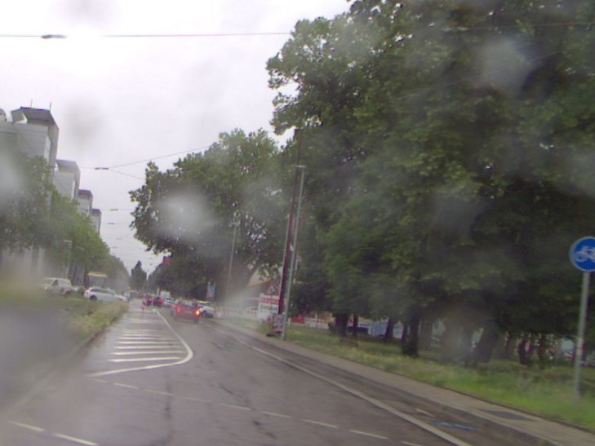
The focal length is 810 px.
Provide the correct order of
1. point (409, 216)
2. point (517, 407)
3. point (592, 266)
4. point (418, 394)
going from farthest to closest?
point (409, 216), point (418, 394), point (517, 407), point (592, 266)

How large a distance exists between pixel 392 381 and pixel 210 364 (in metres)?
4.74

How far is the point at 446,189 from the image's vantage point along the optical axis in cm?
3232

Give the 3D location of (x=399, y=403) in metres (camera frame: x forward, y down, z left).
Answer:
(16.58, 3.47, -1.96)

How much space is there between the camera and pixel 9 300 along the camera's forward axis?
36700mm

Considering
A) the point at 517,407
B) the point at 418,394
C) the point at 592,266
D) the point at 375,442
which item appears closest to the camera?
the point at 375,442

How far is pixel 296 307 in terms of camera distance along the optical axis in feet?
200

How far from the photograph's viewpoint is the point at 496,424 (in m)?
14.6

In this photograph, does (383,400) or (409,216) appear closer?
(383,400)

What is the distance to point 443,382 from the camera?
21.0m

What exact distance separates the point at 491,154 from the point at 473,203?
2.98 meters

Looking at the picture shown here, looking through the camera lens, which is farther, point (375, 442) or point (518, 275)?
point (518, 275)

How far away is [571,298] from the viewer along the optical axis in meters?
33.8

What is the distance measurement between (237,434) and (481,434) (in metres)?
5.42

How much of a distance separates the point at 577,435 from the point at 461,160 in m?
21.9

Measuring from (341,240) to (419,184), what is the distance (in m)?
7.89

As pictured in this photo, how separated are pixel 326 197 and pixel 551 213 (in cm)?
1950

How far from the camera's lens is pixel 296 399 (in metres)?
14.2

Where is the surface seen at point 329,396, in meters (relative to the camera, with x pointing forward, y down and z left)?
(15.84, 3.23, -0.58)

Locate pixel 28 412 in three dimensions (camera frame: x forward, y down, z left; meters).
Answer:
(8.94, 2.13, 3.11)

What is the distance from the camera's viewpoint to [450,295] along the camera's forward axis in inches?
1453

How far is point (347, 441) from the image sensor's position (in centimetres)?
1035
